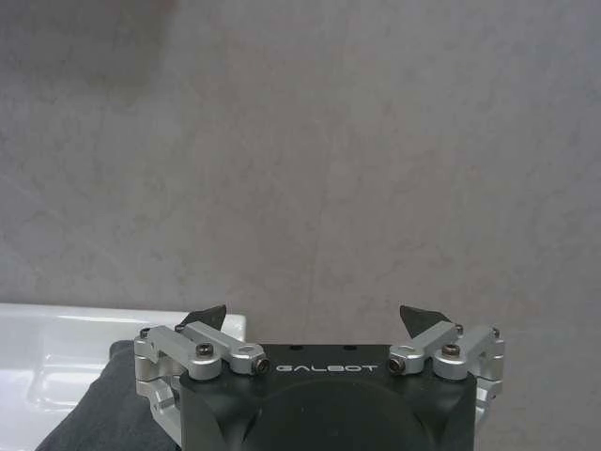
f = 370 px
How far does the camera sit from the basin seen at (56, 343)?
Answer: Its depth is about 42.6 cm.
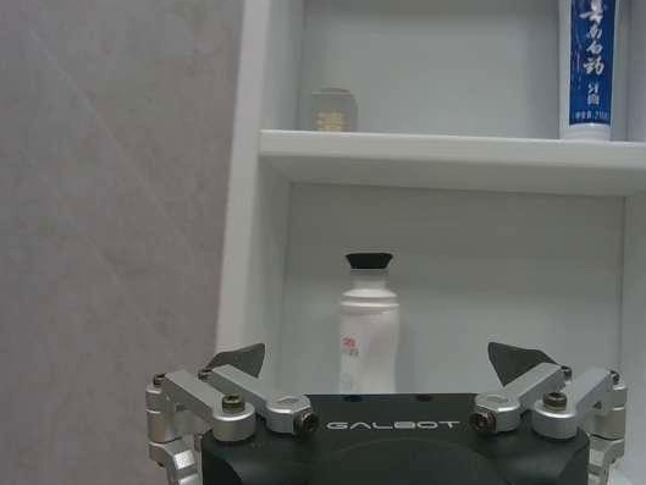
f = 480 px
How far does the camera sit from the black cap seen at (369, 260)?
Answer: Its depth is about 33.2 cm.
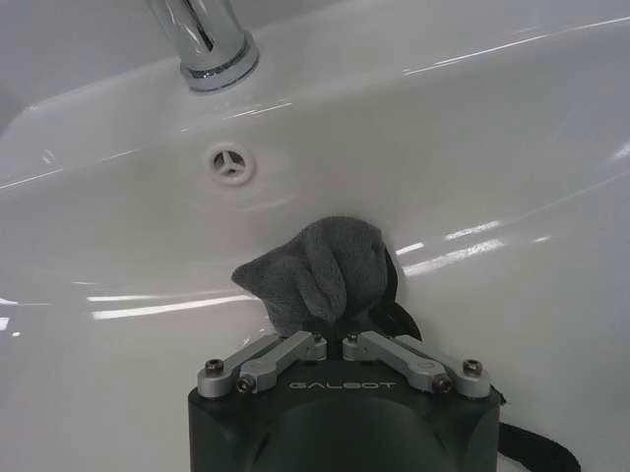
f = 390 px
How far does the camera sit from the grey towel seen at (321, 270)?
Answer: Its depth is about 21.0 cm.
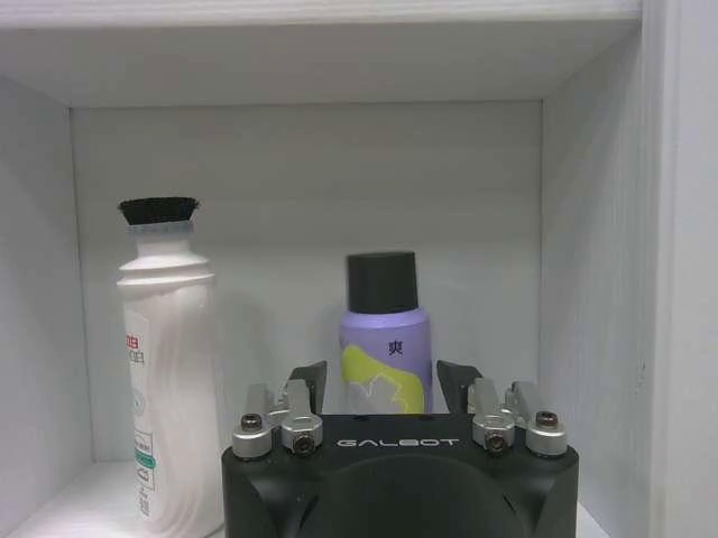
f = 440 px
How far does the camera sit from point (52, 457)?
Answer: Its depth is about 23.8 cm.
